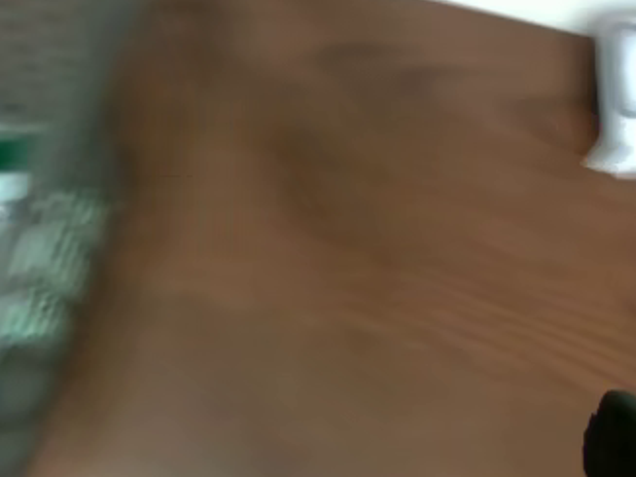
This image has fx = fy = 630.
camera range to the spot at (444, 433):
52.4 centimetres
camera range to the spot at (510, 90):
62.1 centimetres
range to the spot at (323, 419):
51.5 centimetres
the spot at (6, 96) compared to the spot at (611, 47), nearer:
the spot at (6, 96)
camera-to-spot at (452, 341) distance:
54.5 centimetres
